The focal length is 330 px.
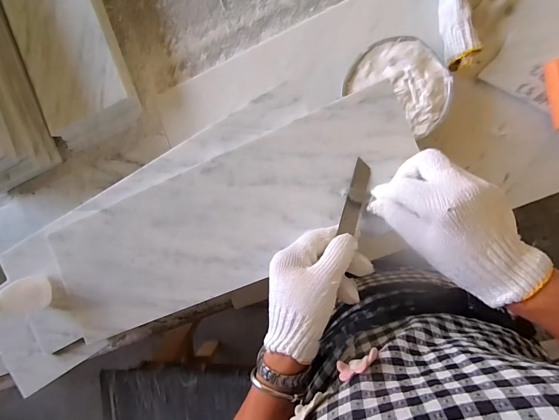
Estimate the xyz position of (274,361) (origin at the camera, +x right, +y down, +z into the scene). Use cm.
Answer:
(-0.6, 14.1, 30.8)

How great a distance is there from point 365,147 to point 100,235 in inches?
13.20

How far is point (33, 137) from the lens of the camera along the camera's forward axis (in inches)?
22.17

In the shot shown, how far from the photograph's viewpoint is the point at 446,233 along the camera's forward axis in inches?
10.70

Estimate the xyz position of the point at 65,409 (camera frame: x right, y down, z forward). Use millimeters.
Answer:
(-981, 913, 1488)

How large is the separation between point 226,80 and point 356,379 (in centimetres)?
48.2

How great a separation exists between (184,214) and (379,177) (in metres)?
0.222

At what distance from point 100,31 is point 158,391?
0.727 m

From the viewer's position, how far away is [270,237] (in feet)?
1.229

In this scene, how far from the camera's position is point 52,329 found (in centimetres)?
43.0

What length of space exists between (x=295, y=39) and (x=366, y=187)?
0.302m

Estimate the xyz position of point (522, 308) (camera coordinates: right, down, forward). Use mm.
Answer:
(195, 79, 273)

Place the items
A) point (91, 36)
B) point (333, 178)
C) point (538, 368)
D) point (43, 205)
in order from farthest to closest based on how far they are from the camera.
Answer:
1. point (43, 205)
2. point (91, 36)
3. point (333, 178)
4. point (538, 368)

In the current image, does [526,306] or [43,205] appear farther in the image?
[43,205]

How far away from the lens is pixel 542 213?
1.206m

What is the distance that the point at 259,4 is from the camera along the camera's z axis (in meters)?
0.552

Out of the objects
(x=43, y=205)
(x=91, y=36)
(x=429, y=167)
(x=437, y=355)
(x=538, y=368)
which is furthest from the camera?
(x=43, y=205)

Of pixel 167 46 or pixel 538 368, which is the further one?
pixel 167 46

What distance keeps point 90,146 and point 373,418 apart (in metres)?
0.595

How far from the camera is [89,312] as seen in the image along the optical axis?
0.417m

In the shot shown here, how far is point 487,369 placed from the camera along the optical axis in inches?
8.98

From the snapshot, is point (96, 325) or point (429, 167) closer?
point (429, 167)

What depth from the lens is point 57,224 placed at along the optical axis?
1.361 ft
